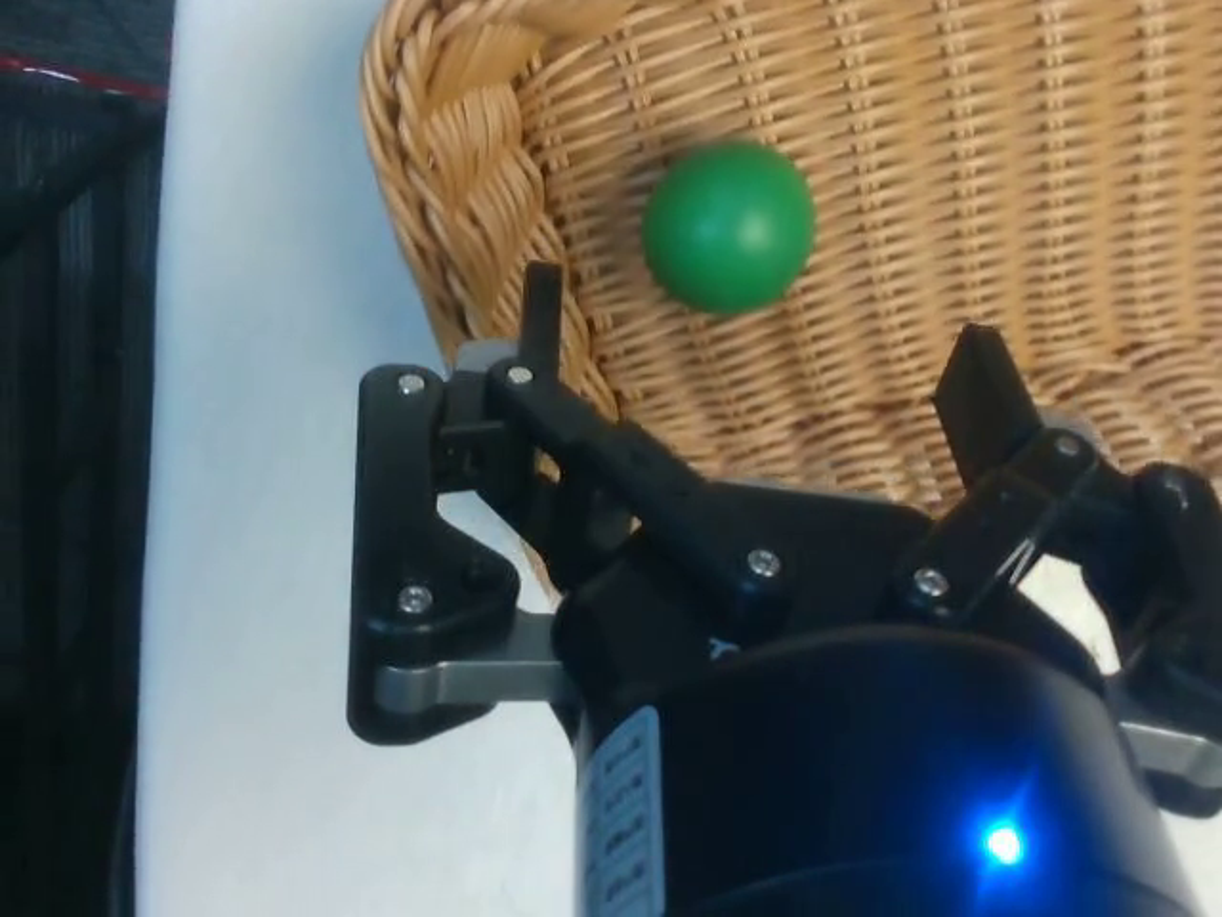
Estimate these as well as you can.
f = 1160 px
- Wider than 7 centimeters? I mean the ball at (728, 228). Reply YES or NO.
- NO
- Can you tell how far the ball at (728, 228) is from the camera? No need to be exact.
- ~0.26 meters
